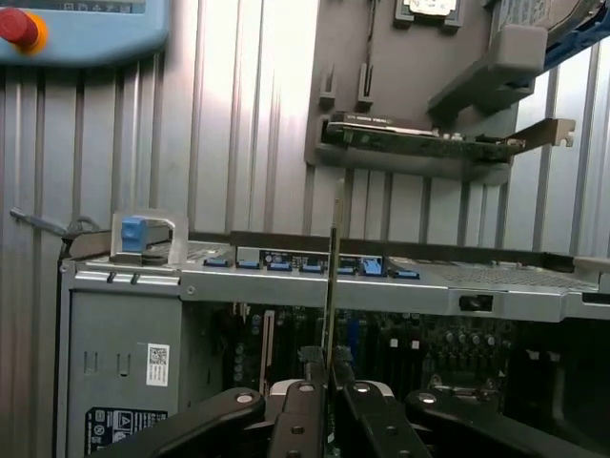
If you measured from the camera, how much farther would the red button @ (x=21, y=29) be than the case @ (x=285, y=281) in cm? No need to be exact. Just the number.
10

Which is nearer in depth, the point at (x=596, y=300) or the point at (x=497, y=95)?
point at (x=596, y=300)

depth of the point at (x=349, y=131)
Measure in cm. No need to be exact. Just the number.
31

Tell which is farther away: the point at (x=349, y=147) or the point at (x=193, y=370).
point at (x=349, y=147)

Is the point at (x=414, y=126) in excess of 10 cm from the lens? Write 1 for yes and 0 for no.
1

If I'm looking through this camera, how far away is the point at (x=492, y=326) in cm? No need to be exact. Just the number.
37

